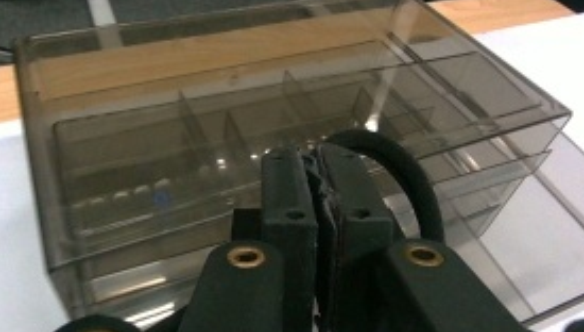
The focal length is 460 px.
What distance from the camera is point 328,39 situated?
285 mm

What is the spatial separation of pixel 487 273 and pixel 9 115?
35.0cm

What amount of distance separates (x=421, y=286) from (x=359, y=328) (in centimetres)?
2.1

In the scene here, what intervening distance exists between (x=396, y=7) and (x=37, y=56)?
0.21 metres

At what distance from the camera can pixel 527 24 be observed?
20.45 inches

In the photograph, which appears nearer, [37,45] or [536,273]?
[37,45]

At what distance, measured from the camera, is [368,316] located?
0.269ft

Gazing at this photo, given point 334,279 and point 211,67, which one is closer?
point 334,279

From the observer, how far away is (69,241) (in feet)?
0.45

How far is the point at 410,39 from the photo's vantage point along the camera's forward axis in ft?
0.97

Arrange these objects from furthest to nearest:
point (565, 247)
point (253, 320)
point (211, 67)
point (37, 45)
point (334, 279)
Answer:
point (565, 247), point (211, 67), point (37, 45), point (334, 279), point (253, 320)

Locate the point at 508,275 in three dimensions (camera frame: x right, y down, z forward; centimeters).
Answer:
(13.0, 6.6, 28.6)

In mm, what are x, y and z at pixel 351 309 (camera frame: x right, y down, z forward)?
(10, 25, 82)

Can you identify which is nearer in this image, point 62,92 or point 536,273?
point 62,92

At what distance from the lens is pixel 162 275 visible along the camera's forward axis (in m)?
0.16

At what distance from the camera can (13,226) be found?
25.3cm

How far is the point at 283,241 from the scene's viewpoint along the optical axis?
0.08 metres

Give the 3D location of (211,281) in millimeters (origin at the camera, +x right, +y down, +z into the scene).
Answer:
(-12, 17, 66)

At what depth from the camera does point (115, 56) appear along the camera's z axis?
8.81 inches

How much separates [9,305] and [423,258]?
0.748 ft

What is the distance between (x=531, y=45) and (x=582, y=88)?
0.07 metres

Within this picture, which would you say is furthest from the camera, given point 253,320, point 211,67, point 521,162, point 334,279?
point 211,67

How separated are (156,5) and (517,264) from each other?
5.216ft
